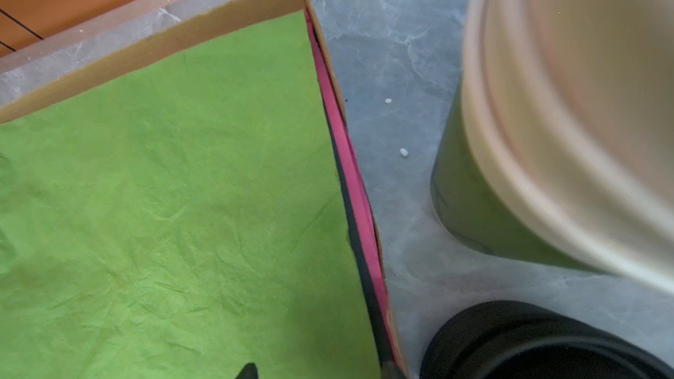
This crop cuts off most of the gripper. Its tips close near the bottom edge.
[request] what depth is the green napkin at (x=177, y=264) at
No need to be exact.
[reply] Approximately 14cm.
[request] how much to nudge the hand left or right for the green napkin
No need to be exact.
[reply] Left: 7cm.
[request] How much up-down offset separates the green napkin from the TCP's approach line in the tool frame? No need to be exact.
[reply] Up: 1cm.
